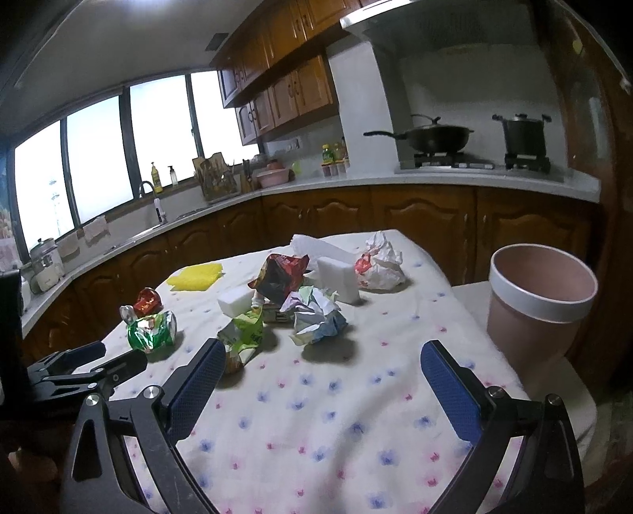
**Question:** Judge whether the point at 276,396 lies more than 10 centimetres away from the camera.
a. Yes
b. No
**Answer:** a

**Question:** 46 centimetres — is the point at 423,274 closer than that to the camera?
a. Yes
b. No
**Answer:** a

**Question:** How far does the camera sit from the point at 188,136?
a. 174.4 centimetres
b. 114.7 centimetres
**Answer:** a

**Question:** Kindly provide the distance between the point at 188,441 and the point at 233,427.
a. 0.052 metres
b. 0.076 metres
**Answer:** a

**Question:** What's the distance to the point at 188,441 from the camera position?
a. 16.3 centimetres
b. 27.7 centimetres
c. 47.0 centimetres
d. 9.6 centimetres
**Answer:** a

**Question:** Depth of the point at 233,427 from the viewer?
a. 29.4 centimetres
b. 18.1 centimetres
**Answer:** b

